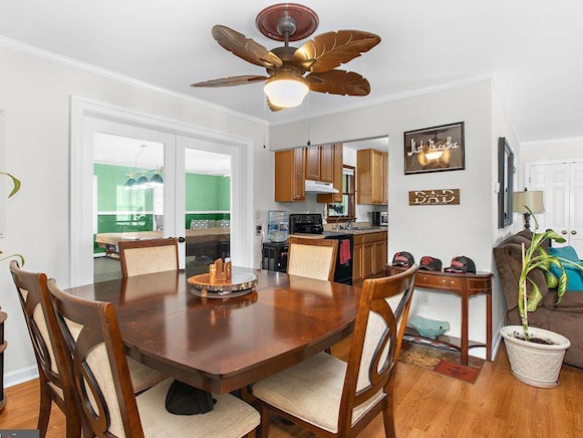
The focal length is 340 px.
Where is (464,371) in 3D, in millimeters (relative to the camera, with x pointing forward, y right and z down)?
(2599, 1295, 1142)

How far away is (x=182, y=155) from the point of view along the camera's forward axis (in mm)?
3534

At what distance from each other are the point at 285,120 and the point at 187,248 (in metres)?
1.95

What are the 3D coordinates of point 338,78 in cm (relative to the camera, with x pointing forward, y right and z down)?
(198, 27, -82)

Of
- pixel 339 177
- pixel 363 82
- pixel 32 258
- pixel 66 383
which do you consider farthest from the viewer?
pixel 339 177

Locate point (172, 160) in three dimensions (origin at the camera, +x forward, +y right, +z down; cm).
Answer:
(344, -123, -60)

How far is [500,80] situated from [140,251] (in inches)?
131

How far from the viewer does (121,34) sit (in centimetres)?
218

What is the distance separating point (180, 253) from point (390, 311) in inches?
107

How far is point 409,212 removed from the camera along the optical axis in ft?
10.6

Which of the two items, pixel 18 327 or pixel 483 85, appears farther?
pixel 483 85

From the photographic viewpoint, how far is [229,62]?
8.46ft

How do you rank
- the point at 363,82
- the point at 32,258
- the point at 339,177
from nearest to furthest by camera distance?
1. the point at 363,82
2. the point at 32,258
3. the point at 339,177

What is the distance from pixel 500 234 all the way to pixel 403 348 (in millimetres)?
1437

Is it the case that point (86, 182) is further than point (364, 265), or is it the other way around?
point (364, 265)

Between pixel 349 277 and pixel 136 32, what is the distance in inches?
156

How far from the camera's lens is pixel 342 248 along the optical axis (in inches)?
182

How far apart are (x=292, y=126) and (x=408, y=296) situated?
314cm

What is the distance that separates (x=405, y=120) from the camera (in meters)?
3.24

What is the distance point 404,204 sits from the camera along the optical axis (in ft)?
10.7

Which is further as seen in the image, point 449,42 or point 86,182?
point 86,182

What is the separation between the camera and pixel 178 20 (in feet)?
6.63

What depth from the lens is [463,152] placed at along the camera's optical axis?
2.91m
